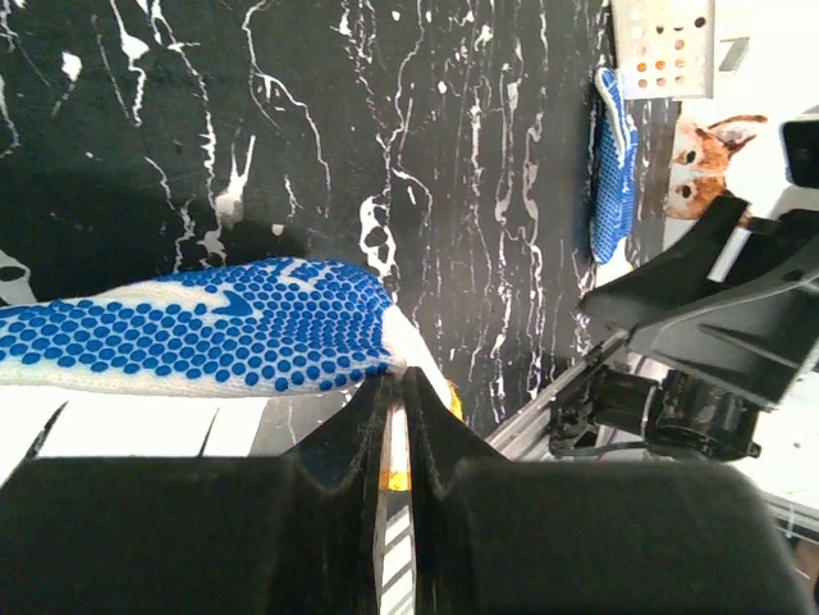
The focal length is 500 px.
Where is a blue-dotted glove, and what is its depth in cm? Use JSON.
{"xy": [612, 218], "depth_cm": 47.5}
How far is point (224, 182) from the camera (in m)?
0.196
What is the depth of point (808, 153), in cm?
27.8
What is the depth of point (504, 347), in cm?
39.7
